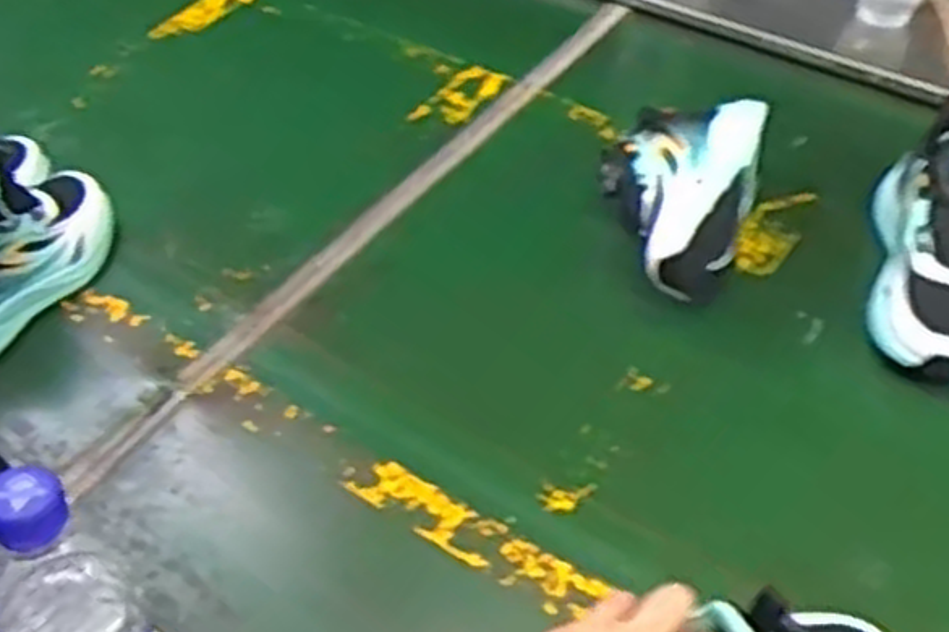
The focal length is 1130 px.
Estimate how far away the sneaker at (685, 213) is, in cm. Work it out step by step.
Edges: (685, 111), (685, 302)
Actual size across the view ≈ 14.6 cm
Apparent size = 302 - 111 = 191 px
Distance from the camera = focal length · actual size / apparent size = 1130 · 14.6 / 191 = 86.4 cm
